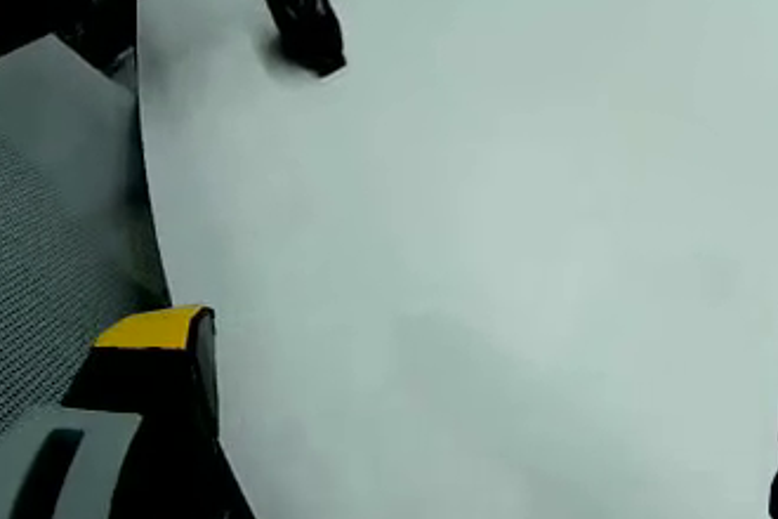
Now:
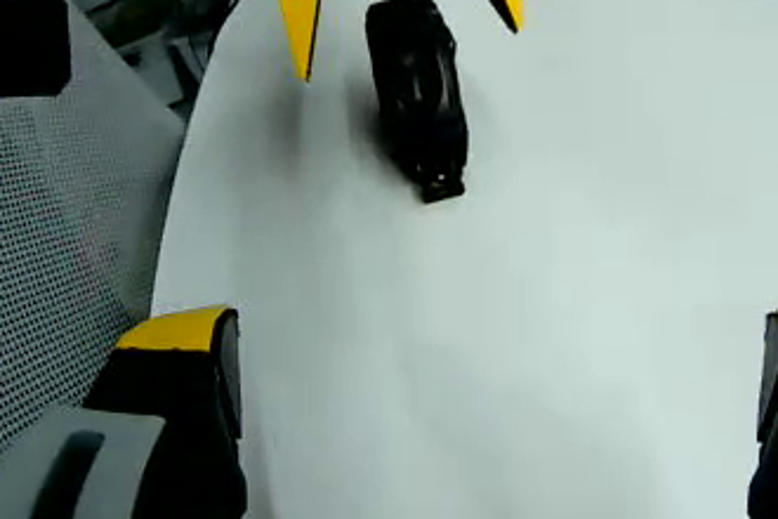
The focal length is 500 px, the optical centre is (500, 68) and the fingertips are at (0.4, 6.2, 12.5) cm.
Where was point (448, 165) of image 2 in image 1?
[330, 49]
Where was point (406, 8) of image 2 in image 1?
out of view
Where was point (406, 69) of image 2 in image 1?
out of view
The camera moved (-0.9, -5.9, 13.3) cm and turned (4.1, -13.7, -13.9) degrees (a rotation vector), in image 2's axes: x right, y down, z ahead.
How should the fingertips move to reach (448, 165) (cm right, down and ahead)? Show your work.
Match in image 1: (330, 49)
Lens distortion: small
With the camera's turn undone = (330, 49) rotated by (-4.1, 13.7, 13.9) degrees = (459, 60)
Shift in y = 60 − 165 = -105 px
Pixels from centre = 60 − 68 = -8 px
Depth = (focal length × move down − pixels from centre × move ahead) / shift = (500 × (-5.9) − (-8) × 13.3) / (-105) = (-2950 − (-106.4)) / (-105) = -2843.6 / (-105) = 27.1 cm
Right of the camera = (x − centre x) × depth / focal length = (448 − 500) × 27.1 / 500 = -2.8 cm
Down from the camera = (y − centre y) × depth / focal length = (165 − 68) × 27.1 / 500 = 5.3 cm
From the fingertips = (right, down, depth) − fingertips = (-2.8, 5.3, 27.1) − (0.4, 6.2, 12.5) = (-3.2, -0.9, 14.6) cm
Between the fingers? no
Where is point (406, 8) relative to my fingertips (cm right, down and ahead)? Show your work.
Match in image 1: out of view, so can't triangulate
Depth by eye ≈ 28.1 cm
Right of the camera ≈ -5.4 cm
Down from the camera ≈ -3.5 cm
From the fingertips = (right, down, depth) − fingertips = (-5.4, -3.5, 28.1) − (0.4, 6.2, 12.5) = (-5.8, -9.7, 15.6) cm
Between the fingers? no
